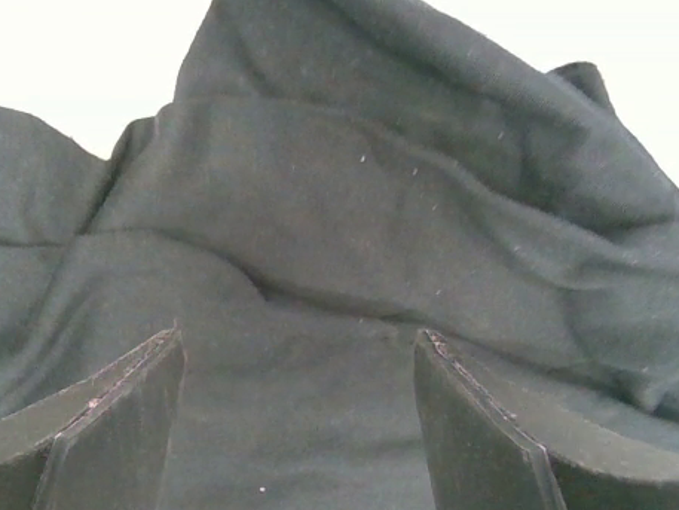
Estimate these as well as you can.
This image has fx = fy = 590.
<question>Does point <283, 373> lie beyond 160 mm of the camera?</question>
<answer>yes</answer>
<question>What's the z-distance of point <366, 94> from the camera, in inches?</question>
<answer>7.6 in</answer>
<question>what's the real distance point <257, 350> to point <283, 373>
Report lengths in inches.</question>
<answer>0.5 in</answer>
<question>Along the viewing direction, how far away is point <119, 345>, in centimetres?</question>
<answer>21.4 cm</answer>
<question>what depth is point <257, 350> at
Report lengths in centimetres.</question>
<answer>21.8 cm</answer>
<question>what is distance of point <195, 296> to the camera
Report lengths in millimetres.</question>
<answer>208 mm</answer>
